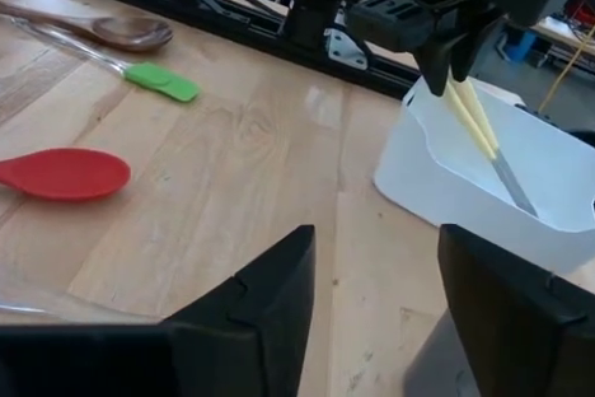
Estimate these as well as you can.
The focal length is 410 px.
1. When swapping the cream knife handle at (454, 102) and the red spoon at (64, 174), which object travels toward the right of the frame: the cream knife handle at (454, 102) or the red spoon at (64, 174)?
The red spoon
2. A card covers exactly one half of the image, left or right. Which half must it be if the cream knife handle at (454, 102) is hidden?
Right
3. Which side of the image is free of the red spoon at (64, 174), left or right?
Right
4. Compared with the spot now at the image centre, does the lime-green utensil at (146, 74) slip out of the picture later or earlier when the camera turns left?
Later
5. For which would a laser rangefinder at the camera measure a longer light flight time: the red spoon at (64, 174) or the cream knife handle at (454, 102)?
The cream knife handle
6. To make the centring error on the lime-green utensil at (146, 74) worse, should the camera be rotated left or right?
Right
